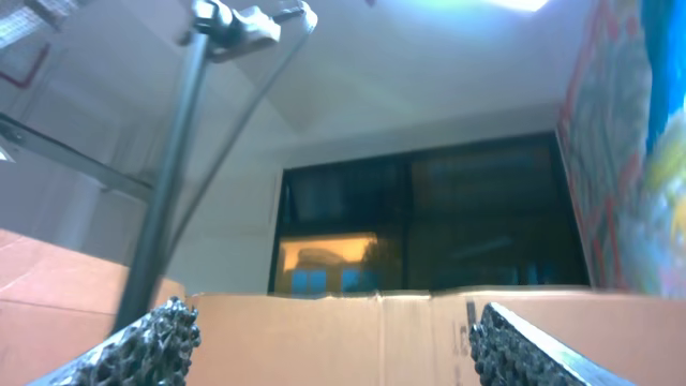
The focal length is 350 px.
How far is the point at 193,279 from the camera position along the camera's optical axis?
3471mm

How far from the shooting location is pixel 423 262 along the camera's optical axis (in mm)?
2847

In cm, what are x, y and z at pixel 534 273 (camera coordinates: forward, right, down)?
(249.1, 140.2, 59.4)

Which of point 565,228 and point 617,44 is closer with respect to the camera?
point 617,44

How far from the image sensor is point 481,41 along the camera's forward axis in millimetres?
2198

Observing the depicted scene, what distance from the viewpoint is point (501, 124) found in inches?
110.32

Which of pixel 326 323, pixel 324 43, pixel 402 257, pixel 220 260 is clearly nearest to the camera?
pixel 326 323

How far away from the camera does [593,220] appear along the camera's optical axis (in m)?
2.08

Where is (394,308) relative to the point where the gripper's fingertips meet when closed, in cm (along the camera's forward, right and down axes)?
(86.4, 15.2, 28.7)

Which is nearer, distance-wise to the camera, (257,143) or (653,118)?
(653,118)

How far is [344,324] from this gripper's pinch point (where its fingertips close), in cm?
96.6

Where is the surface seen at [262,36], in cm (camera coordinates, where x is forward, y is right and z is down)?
(50.6, -11.4, -22.6)

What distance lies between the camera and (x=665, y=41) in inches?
49.51

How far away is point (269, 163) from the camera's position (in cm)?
380.1

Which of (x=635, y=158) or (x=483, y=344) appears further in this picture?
(x=635, y=158)

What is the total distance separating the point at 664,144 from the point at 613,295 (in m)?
0.89

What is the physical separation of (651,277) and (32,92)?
4.49 m

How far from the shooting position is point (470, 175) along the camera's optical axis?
2.97 m

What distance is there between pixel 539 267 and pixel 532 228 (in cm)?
29.0

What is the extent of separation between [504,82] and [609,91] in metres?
0.77

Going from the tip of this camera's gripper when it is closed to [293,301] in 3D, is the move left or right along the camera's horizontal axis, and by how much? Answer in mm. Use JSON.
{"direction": "left", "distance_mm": 147}

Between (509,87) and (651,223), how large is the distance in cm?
136.9

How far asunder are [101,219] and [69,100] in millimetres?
1268

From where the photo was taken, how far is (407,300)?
3.130 feet

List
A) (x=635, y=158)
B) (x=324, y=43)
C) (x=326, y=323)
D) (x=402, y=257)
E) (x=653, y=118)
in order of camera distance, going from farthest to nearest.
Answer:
(x=402, y=257)
(x=324, y=43)
(x=635, y=158)
(x=653, y=118)
(x=326, y=323)

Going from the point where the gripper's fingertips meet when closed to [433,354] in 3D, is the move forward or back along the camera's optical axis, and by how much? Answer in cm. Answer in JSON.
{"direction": "forward", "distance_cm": 77.5}

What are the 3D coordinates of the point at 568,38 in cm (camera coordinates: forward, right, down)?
(206.4, 137.2, -92.1)
